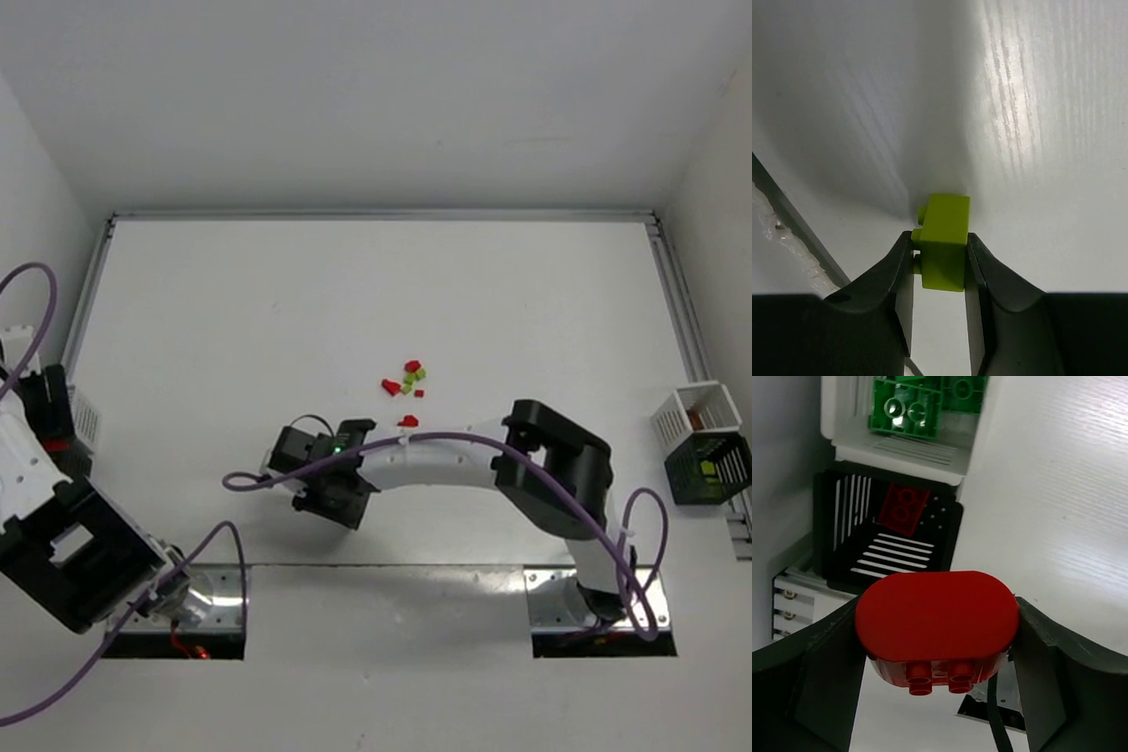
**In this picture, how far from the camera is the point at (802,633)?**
10 cm

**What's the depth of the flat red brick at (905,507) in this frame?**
27 cm

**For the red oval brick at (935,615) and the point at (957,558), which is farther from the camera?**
the point at (957,558)

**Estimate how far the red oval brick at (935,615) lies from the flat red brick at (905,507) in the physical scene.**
17 cm

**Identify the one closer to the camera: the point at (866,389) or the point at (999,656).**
the point at (999,656)

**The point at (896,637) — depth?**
11 cm

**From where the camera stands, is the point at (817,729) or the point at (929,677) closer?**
the point at (817,729)

